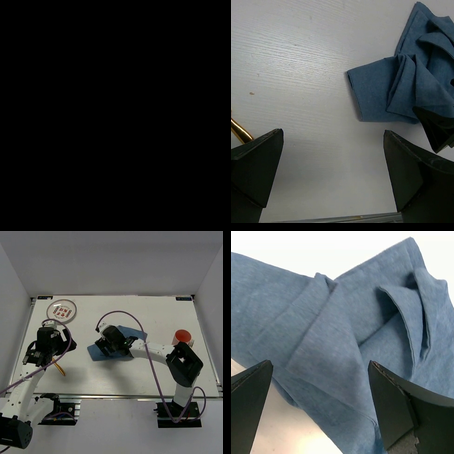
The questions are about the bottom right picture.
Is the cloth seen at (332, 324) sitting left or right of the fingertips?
right
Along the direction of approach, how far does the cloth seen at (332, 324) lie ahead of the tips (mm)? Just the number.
34
